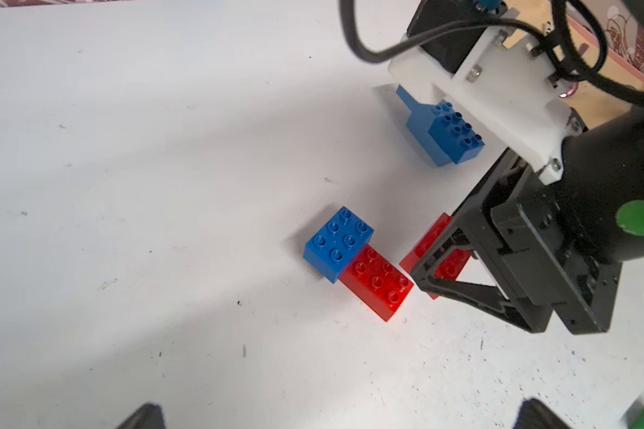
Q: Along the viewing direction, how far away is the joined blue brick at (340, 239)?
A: around 0.281 metres
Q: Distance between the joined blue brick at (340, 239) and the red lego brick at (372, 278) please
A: around 0.038 metres
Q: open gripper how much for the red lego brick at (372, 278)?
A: around 0.047 metres
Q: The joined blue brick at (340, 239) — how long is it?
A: around 0.050 metres
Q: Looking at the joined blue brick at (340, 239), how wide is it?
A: around 0.033 metres
